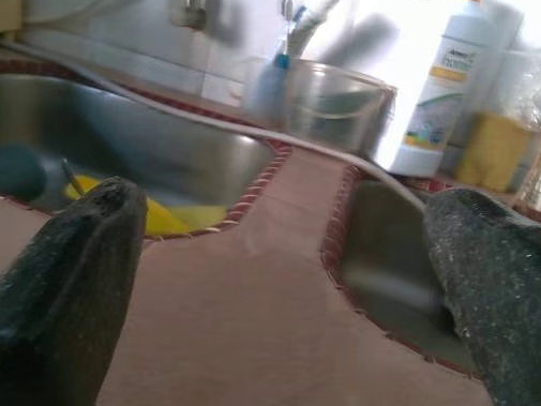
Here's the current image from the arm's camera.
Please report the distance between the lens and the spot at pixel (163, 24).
approximately 61.7 centimetres
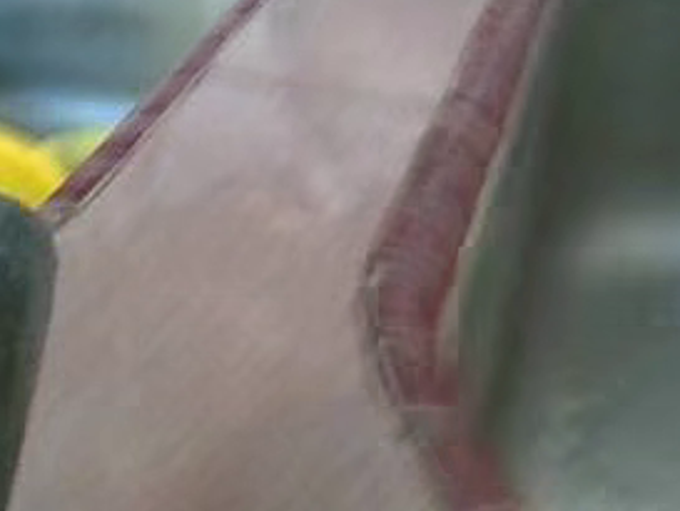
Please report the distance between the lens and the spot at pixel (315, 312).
approximately 18.2 centimetres
